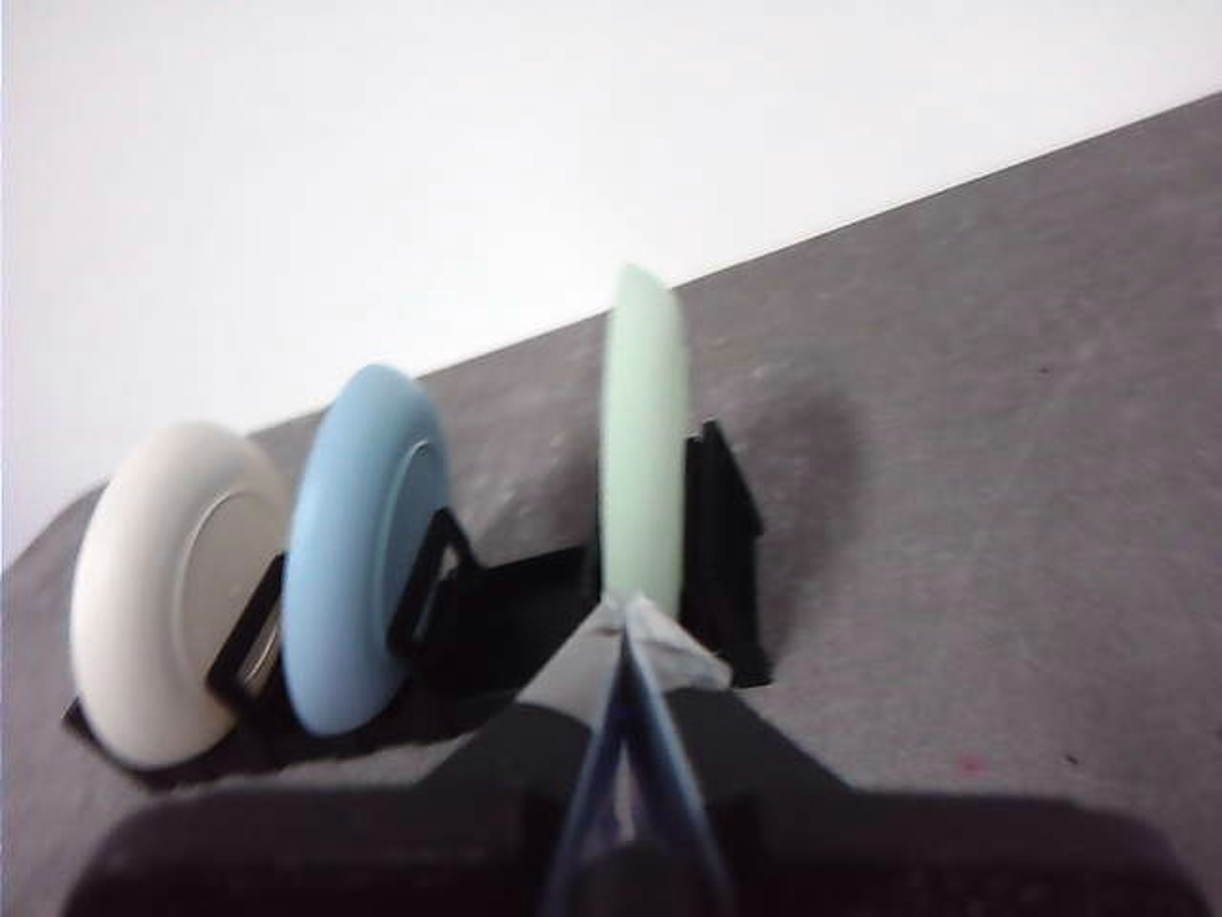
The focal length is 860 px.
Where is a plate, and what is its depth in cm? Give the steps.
Location: (188, 524)
Edges: (121, 759), (217, 427)
Apparent size = √((217 - 121)² + (759 - 427)²) = 346 px
Actual size ≈ 18.1 cm
Depth = focal length · actual size / apparent size = 860 · 18.1 / 346 = 45.0 cm
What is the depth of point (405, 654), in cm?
44.1
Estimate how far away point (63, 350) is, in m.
0.906
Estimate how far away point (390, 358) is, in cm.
87.6
